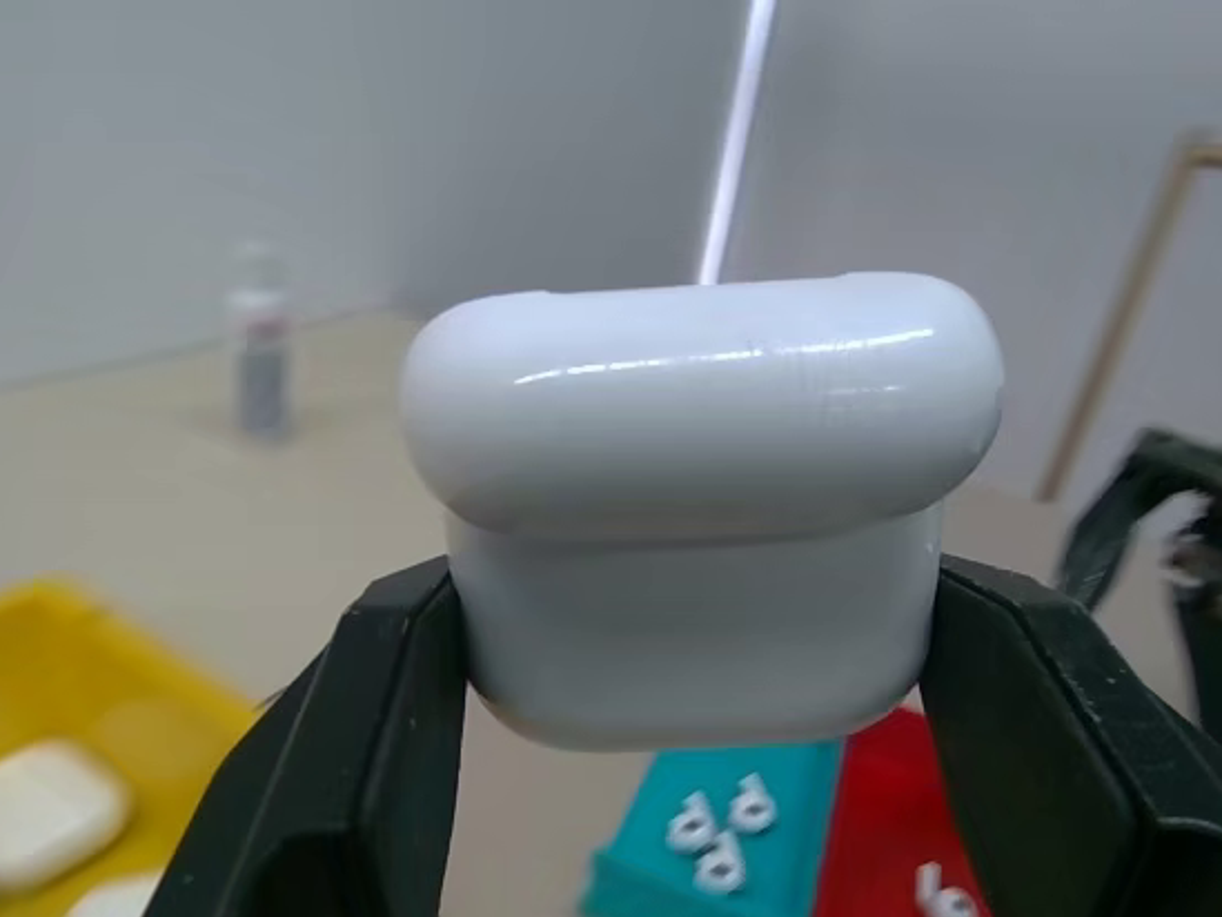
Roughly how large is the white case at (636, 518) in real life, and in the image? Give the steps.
Physical size ~ 4.6 cm
Edges: (446, 530), (940, 501)
Size in the image = sqrt((940 - 446)**2 + (530 - 501)**2) = 495 px
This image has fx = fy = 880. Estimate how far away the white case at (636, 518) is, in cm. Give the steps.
Depth = focal length * physical size / size in the image = 880 * 4.6 / 495 = 8.2 cm
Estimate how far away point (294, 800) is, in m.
0.062
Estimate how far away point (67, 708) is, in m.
0.317
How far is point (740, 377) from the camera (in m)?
0.072
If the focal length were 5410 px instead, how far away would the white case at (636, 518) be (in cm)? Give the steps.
Depth = focal length * physical size / size in the image = 5410 * 4.6 / 495 = 50.3 cm
